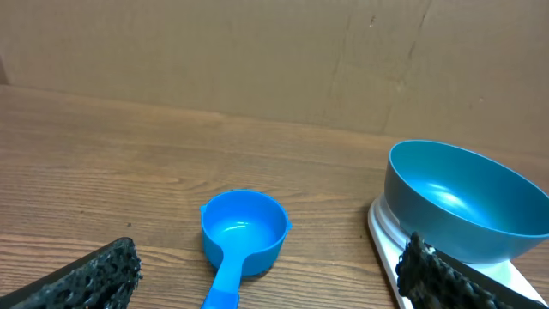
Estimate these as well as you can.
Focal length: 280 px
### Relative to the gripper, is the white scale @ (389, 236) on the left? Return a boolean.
false

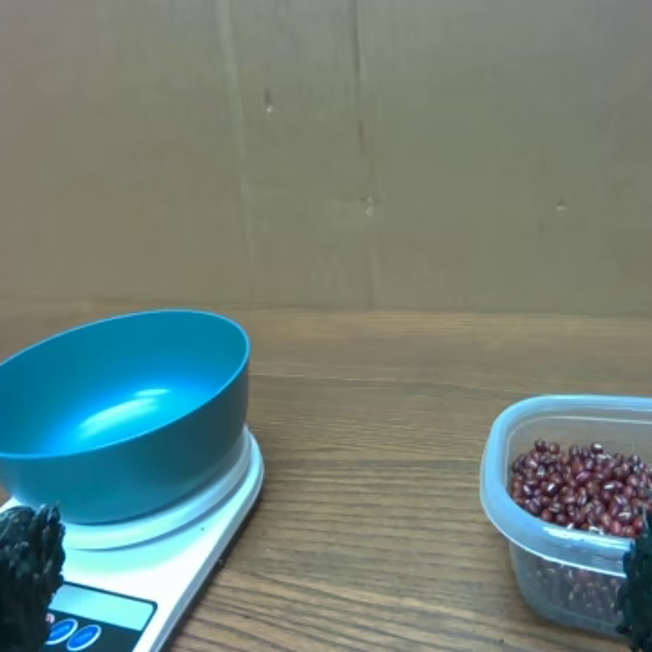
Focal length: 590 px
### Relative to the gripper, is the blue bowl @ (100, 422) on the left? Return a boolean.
true

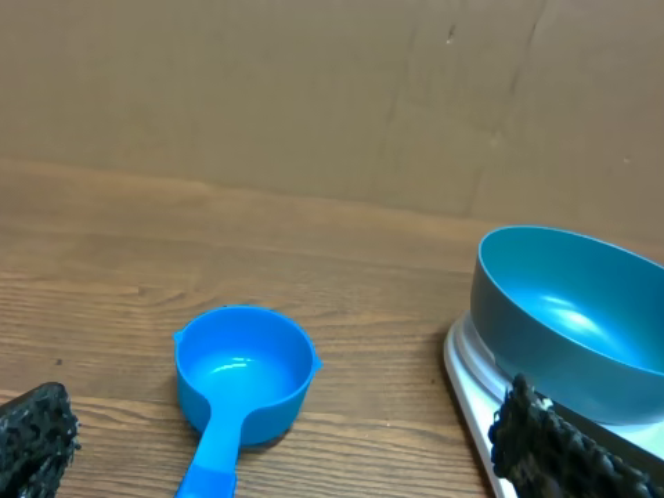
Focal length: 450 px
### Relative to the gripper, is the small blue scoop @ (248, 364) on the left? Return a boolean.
true

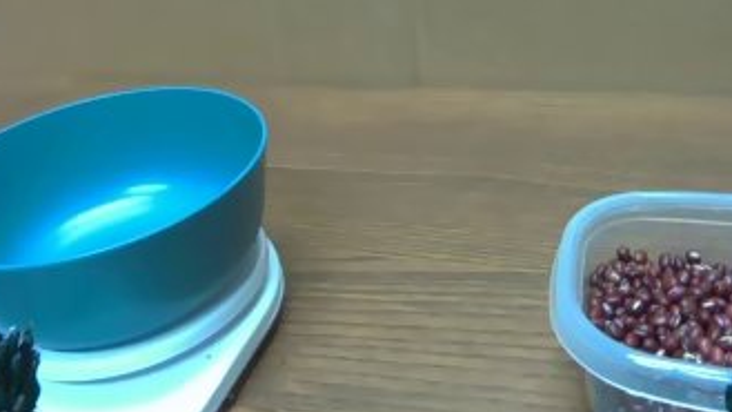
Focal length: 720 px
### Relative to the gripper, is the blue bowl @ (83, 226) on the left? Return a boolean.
true

